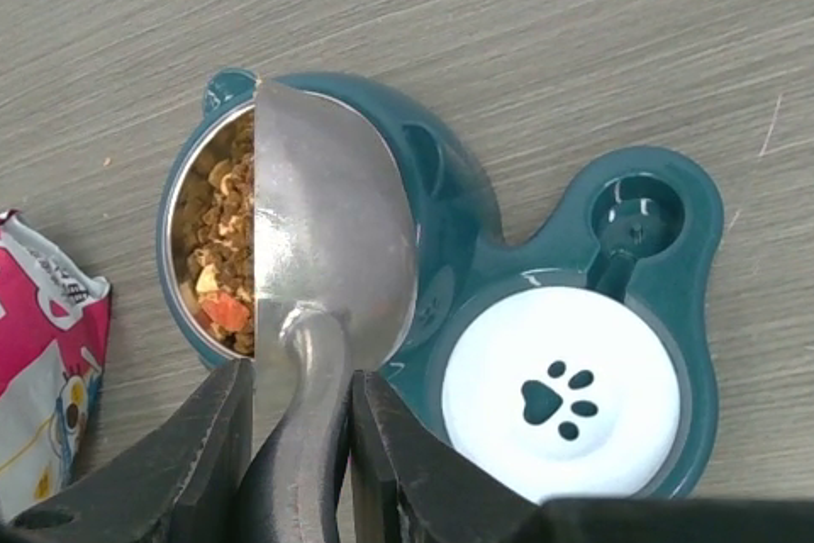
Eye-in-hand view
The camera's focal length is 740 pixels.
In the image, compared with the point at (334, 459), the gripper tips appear higher.
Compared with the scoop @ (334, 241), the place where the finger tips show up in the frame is lower.
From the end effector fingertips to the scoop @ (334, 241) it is 0.035 metres.
